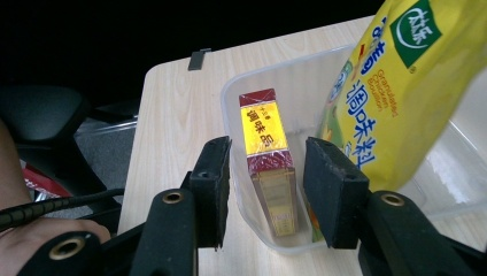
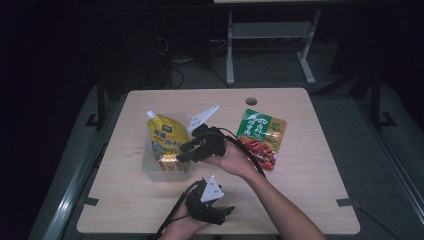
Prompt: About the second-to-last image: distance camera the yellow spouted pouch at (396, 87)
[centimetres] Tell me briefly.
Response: It's about 12.2cm away.

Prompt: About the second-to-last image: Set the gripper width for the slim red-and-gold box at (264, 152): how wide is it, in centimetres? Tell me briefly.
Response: 2.2cm, roughly.

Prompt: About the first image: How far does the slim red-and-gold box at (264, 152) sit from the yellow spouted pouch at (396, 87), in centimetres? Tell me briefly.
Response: Around 7.3cm.

